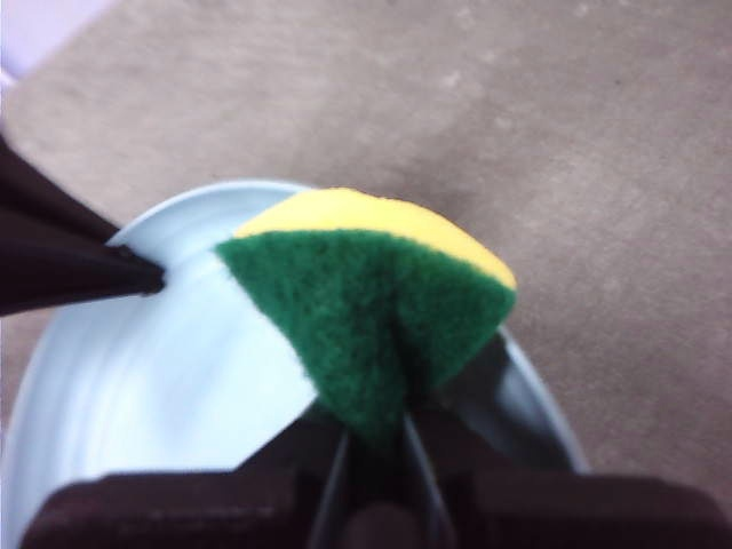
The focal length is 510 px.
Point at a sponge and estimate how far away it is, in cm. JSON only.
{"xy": [384, 296], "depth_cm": 9.7}
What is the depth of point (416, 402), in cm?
10.7
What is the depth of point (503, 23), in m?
0.446
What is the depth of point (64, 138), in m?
0.527
